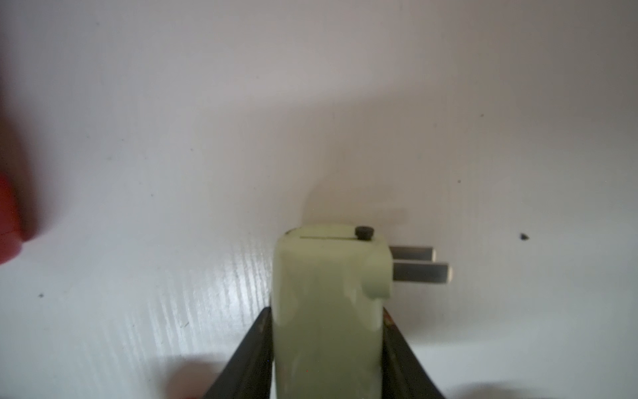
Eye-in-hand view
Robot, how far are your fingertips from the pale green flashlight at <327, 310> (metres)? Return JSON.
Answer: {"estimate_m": 0.029}
